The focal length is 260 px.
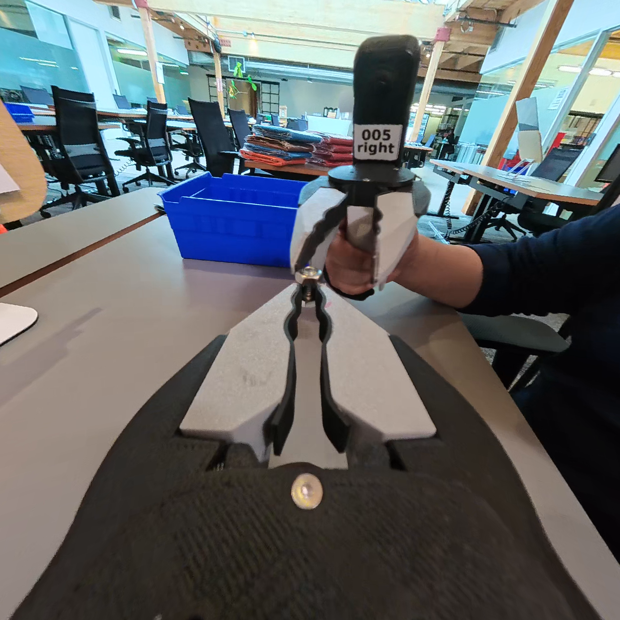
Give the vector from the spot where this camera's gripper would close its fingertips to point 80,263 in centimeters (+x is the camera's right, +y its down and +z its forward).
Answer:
(-34.4, -5.5, 23.9)

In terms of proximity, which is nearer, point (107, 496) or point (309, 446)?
point (107, 496)

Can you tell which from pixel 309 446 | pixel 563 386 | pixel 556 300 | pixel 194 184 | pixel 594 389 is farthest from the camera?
pixel 194 184

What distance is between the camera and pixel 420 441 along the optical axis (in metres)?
0.06

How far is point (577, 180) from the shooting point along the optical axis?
3.50m

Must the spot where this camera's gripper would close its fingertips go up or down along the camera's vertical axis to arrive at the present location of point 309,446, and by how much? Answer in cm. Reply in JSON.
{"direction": "down", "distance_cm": 12.1}

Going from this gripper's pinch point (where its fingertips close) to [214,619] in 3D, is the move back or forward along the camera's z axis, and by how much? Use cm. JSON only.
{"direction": "back", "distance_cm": 11.6}

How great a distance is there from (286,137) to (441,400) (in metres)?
1.79

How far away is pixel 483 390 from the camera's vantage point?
0.27 metres

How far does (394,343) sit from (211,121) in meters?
2.58

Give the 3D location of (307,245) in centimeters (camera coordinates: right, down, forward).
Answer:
(-0.1, -3.8, 15.3)

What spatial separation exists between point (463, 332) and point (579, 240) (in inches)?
6.31

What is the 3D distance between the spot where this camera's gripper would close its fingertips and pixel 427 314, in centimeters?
27.3

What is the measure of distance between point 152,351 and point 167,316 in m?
0.06

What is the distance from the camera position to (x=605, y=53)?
356.3 centimetres

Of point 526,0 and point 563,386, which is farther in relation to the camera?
point 526,0

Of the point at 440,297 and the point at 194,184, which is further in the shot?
the point at 194,184

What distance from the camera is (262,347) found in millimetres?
90

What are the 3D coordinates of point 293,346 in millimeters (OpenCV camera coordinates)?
(-6, 14, 99)

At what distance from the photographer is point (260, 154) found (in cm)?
162.8

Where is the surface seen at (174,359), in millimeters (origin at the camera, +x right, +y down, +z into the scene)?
(-135, 50, 260)

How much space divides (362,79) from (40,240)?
1.836ft

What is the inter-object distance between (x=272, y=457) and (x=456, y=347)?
0.25 metres

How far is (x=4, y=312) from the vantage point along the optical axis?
0.29 metres

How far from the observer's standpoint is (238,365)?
0.271 ft

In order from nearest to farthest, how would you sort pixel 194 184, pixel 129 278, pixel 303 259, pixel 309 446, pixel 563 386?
pixel 303 259 → pixel 309 446 → pixel 563 386 → pixel 129 278 → pixel 194 184

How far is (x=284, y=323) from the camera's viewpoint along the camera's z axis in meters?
0.10
